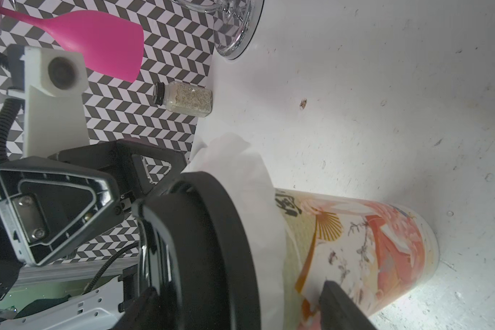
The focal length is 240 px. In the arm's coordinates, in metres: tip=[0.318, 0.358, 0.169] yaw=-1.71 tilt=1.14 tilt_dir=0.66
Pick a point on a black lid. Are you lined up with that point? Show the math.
Black lid: pixel (162, 95)
Spot straight below the gripper: (219, 295)
Offset right in the picture ≈ -0.343 m
Offset up in the picture ≈ 0.245 m
Picture right, in the arm's axes = (cos(yaw), sin(yaw)) = (cos(-1.71), sin(-1.71)) = (-0.139, -0.990)
Picture up, in the arm's axes = (-sin(yaw), cos(yaw)) = (0.990, -0.139)
Move = offset right · picture right + offset up · picture up = -0.343 · (-0.139, -0.990) + 0.245 · (0.990, -0.139) = (0.290, 0.306) m
New position = tip + move = (0.318, 0.358) + (0.290, 0.306) = (0.608, 0.664) m
Length of the move = √(0.290² + 0.306²) = 0.422 m
Lined up (within 0.02 m)? 0.422 ≥ 0.02, so no
